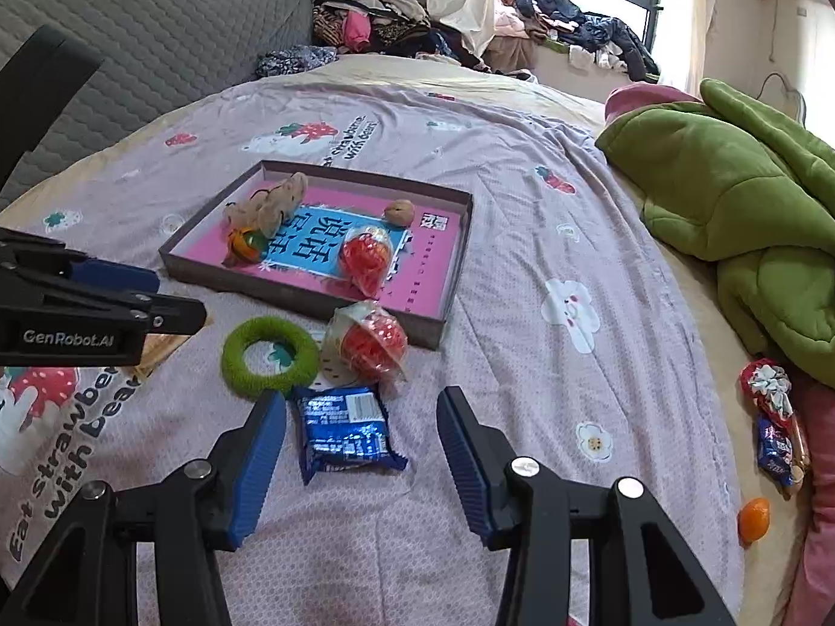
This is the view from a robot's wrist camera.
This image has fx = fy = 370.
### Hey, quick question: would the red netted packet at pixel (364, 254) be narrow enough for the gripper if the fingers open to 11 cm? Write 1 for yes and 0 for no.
1

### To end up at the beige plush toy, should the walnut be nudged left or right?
left

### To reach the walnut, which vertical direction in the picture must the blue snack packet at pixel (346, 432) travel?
up

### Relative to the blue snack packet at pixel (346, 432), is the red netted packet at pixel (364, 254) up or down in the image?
up

